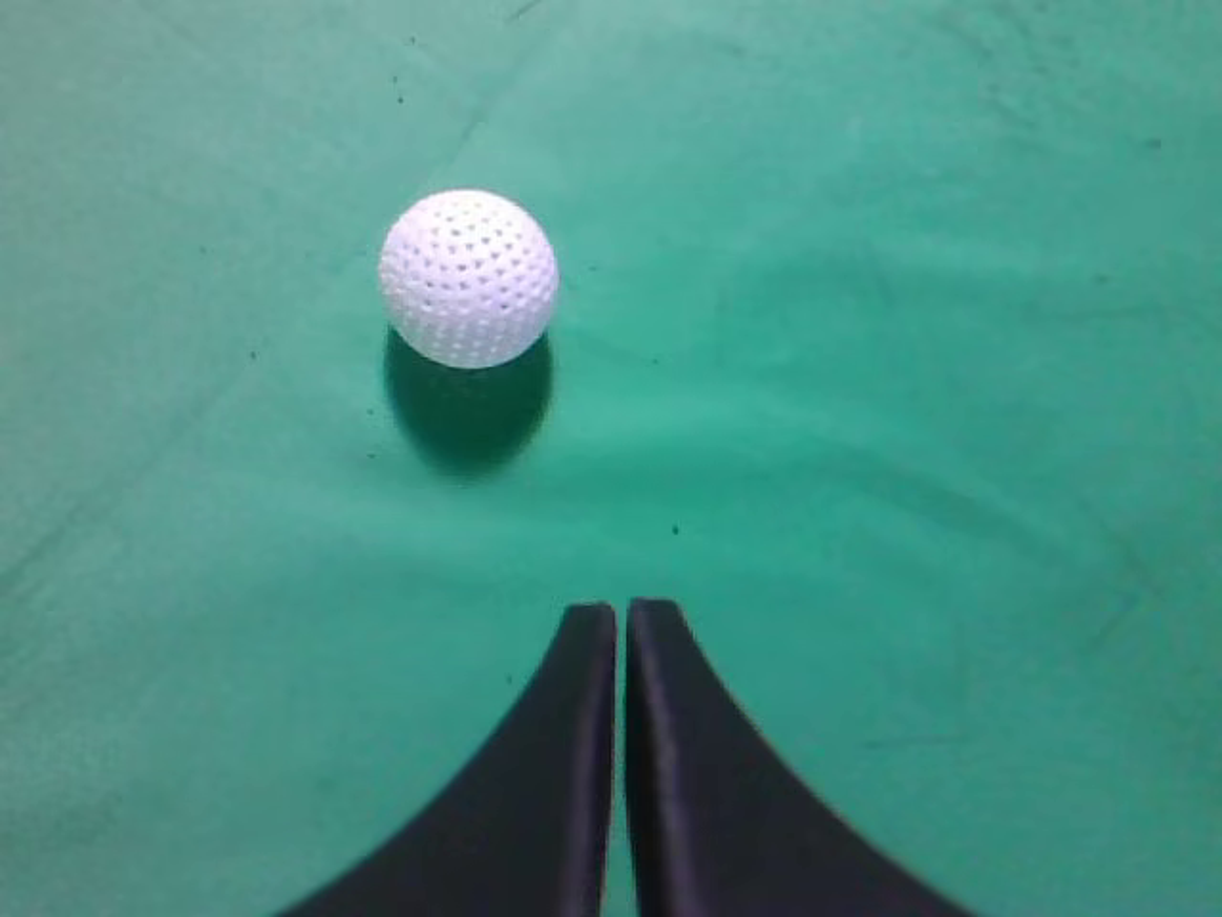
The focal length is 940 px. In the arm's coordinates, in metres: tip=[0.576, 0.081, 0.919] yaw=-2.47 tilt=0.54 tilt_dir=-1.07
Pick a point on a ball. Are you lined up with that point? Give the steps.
Ball: at (468, 276)
Where the gripper would land: (575, 631)
Offset right in the image ≈ -0.026 m
Offset up in the image ≈ 0.073 m
Image right, in the arm's axes = (cos(yaw), sin(yaw)) = (cos(-2.47), sin(-2.47)) = (-0.783, -0.622)
Image up, in the arm's axes = (-sin(yaw), cos(yaw)) = (0.622, -0.783)
Move = offset right × image right + offset up × image up = -0.026 × (-0.783, -0.622) + 0.073 × (0.622, -0.783) = (0.066, -0.041) m
Target = tip + move = (0.576, 0.081) + (0.066, -0.041) = (0.642, 0.040) m
Length of the move = √(0.066² + (-0.041)²) = 0.078 m
Lined up (within 0.02 m)? 0.078 ≥ 0.02, so no
